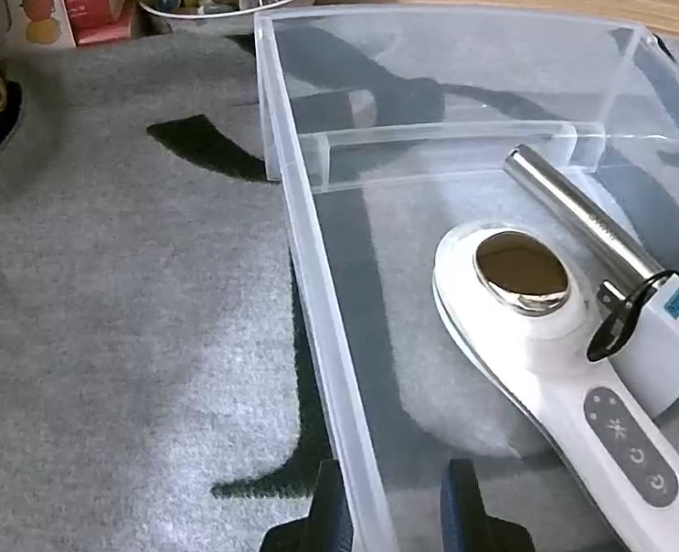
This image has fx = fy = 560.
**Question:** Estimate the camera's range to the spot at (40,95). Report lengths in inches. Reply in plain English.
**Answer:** Its depth is about 9.5 inches.

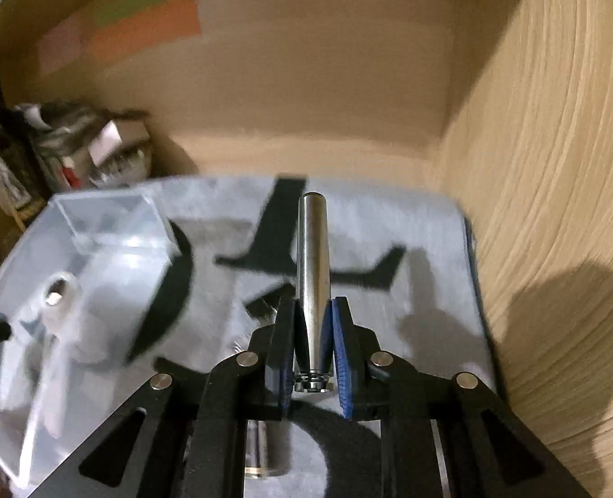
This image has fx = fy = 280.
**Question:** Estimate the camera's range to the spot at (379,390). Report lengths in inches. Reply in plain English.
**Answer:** Its depth is about 2.7 inches.

